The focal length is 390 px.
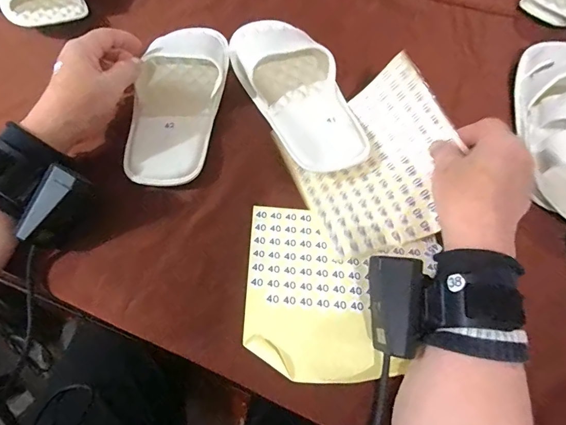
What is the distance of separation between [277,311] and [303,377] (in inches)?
2.14

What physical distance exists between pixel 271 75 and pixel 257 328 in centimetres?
29.5

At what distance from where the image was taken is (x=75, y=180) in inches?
11.82

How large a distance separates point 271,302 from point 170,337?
0.09m

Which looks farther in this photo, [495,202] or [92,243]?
[92,243]

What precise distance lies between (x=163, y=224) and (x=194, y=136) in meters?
0.10

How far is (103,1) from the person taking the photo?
58.5 cm

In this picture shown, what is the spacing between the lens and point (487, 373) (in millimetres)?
251

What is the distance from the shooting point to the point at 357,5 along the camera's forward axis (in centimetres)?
61.4

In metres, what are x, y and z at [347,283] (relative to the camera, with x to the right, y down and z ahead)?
(0.054, 0.062, 0.338)

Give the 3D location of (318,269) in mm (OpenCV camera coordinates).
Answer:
(30, 51, 343)

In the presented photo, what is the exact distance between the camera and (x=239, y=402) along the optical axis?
1.891 ft

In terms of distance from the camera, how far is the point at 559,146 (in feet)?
1.32

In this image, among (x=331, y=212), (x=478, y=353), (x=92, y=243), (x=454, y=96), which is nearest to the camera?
(x=478, y=353)

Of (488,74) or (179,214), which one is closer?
(179,214)

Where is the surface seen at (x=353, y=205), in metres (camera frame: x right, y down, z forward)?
(0.066, -0.006, 0.386)

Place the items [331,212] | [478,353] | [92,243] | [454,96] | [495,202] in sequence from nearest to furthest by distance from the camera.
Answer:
[478,353]
[495,202]
[92,243]
[331,212]
[454,96]

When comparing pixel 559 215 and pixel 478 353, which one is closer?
pixel 478 353

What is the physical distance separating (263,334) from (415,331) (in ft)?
0.36

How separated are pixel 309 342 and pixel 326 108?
0.817 feet

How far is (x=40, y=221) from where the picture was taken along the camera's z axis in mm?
297

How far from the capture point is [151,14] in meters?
0.54

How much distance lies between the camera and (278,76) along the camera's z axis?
1.496 ft
